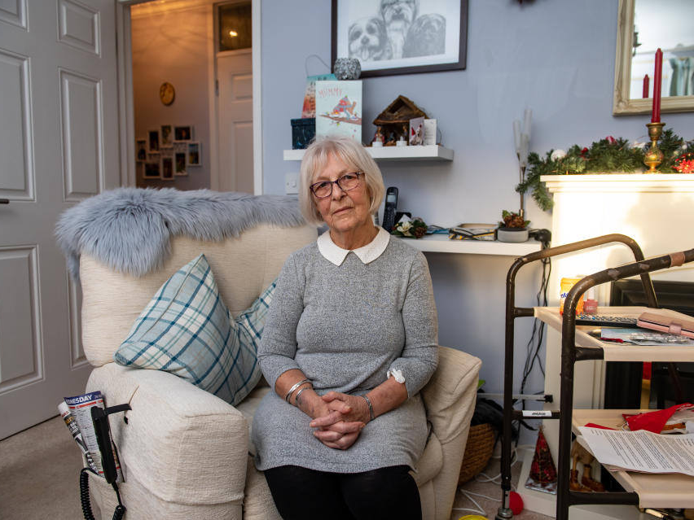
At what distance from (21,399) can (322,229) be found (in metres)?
1.54

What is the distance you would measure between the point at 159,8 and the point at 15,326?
326 cm

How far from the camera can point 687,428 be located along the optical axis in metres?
1.17

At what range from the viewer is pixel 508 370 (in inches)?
57.3

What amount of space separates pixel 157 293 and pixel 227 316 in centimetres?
23

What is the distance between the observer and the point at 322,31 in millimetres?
2321

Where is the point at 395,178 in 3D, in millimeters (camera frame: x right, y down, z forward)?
(222, -372, 2262)

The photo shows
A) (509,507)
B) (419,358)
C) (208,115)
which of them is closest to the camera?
(419,358)

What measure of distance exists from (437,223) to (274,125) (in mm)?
958

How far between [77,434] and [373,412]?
73cm

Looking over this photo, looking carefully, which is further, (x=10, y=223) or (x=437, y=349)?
(x=10, y=223)

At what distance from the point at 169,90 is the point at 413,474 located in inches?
164

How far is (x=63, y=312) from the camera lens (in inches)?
96.7

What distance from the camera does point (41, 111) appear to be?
2.31 meters

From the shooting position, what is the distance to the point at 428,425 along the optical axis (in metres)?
1.42

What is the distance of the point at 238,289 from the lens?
1.72 m

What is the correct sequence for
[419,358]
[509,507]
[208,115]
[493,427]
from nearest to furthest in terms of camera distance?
1. [419,358]
2. [509,507]
3. [493,427]
4. [208,115]

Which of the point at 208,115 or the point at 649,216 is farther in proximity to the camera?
the point at 208,115

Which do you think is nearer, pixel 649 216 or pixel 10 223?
pixel 649 216

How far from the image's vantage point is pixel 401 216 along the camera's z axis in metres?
2.14

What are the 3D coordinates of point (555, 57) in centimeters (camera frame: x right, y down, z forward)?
(82, -80, 193)

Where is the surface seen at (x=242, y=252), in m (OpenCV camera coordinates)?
(-0.37, -0.03, 1.76)

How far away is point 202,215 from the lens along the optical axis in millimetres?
1641
